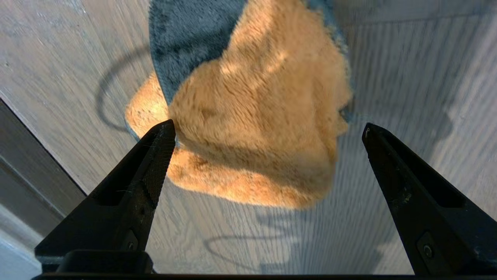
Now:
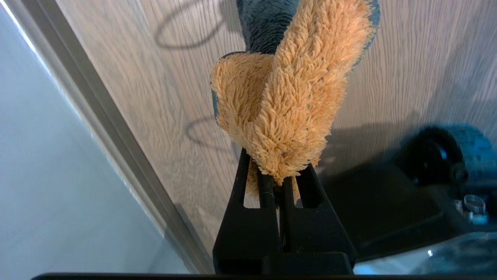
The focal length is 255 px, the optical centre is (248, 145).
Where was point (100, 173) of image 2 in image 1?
out of view
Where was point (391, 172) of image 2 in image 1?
out of view
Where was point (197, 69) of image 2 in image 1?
hidden
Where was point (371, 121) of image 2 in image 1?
out of view
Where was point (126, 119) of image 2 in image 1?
hidden
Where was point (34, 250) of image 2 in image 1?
out of view
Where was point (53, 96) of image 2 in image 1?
out of view
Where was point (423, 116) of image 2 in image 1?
out of view
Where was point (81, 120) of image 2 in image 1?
[18, 255]
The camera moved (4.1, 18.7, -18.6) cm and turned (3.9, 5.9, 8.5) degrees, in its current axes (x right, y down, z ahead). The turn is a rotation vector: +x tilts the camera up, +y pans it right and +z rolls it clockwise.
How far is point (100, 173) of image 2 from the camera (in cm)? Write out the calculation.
Same point in image 1: out of view, so can't triangulate
Depth ≈ 42.3 cm
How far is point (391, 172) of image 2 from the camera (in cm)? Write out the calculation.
Same point in image 1: out of view, so can't triangulate
Depth ≈ 48.6 cm
